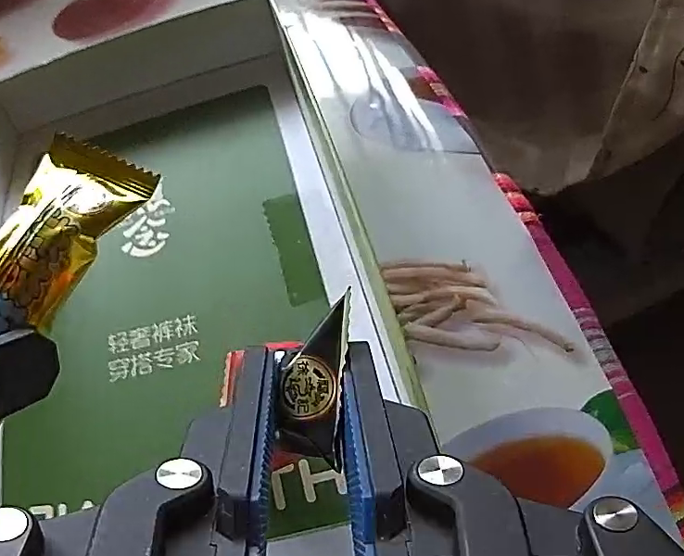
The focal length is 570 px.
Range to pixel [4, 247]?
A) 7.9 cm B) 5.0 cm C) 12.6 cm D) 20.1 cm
C

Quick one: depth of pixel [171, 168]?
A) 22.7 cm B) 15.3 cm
A

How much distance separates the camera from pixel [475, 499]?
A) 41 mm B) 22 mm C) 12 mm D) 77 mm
D

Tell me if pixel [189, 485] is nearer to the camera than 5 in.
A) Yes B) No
A

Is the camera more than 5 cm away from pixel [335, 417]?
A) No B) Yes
B

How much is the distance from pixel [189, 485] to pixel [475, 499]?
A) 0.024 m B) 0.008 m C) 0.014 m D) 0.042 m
D

